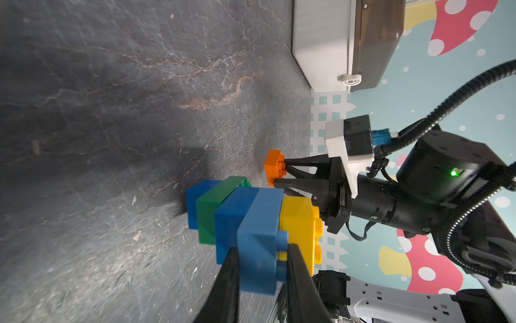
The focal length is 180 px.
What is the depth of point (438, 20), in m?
0.546
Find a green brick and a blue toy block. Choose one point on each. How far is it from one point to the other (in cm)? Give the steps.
Green brick: at (212, 200), depth ~ 12.5 cm
Blue toy block: at (230, 214), depth ~ 10.6 cm
Gap across the image ~ 1.6 cm
Depth gap = 12.5 - 10.6 = 1.9 cm
Distance = sqrt(gap across the image**2 + depth gap**2) = sqrt(1.6**2 + 1.9**2) = 2.5 cm
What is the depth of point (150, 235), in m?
0.133
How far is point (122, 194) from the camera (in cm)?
11.6
